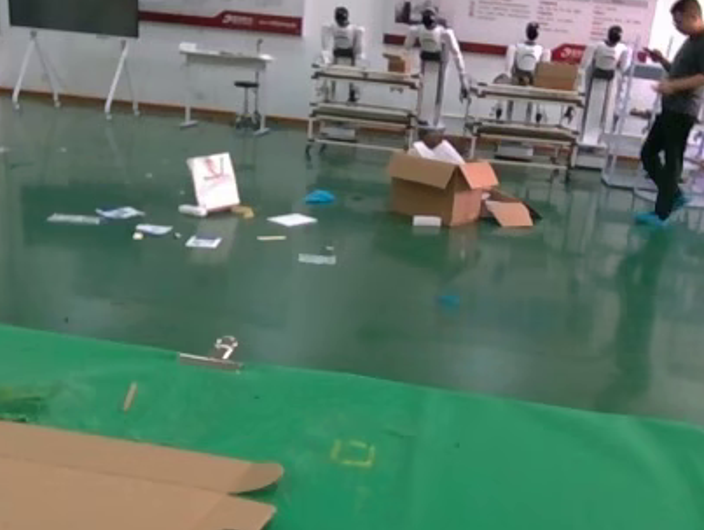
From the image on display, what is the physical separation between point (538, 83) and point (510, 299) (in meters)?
2.602

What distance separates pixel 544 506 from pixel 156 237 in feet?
10.826

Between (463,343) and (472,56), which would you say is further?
(472,56)

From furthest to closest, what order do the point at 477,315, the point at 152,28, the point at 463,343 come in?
the point at 152,28
the point at 477,315
the point at 463,343

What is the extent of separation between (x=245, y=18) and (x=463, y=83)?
1.915 metres

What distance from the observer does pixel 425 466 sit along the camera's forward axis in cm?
62.3

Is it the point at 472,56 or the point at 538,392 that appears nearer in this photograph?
the point at 538,392

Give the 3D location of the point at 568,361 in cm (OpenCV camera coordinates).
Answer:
(81.1, 35.9, 250.2)

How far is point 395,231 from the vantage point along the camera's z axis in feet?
13.372

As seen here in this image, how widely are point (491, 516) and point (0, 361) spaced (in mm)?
548

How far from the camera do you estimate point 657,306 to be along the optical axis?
298.1 cm

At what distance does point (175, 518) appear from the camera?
506 millimetres

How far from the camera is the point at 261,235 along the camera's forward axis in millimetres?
3829

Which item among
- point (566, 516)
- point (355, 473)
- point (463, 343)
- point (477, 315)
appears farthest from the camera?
point (477, 315)

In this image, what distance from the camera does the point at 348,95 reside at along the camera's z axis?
19.032ft

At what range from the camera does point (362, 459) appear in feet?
2.069

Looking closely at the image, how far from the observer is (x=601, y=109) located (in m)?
5.037

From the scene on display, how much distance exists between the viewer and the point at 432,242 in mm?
3912

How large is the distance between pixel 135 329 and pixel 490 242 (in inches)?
83.46

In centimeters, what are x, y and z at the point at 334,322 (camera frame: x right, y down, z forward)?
(-6.5, 23.3, 277.9)

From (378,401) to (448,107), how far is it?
16.213ft

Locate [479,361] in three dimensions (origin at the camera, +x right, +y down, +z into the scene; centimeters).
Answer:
(47.4, 35.6, 250.5)

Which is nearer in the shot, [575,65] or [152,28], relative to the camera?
[575,65]
